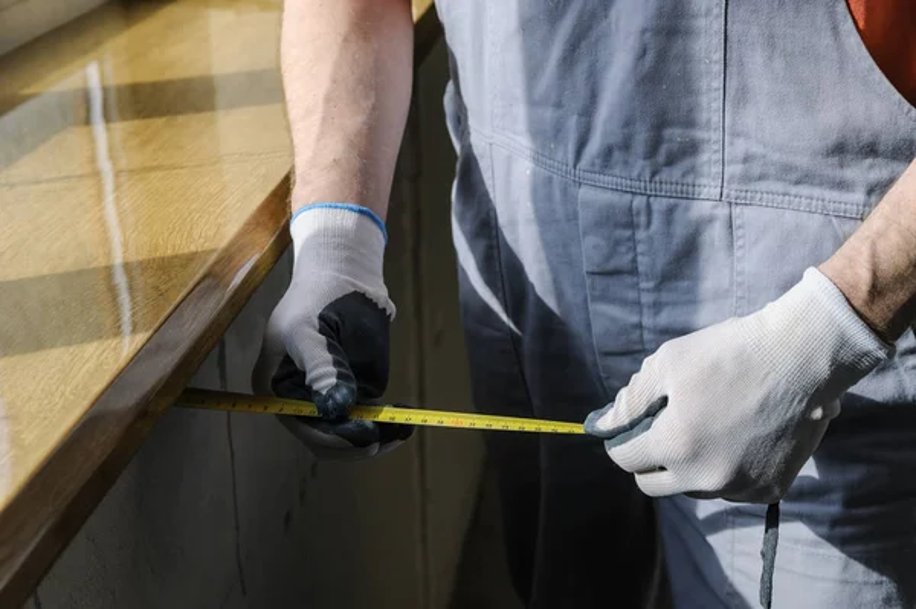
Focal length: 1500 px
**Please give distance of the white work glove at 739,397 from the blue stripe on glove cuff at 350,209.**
About 31.8 cm

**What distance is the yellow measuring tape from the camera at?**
About 99.6 cm

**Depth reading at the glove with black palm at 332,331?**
About 103.7 cm

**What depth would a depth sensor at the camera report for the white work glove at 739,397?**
About 97.5 cm

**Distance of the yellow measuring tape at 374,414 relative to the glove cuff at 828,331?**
About 30.0 cm

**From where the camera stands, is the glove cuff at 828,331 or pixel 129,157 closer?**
The glove cuff at 828,331

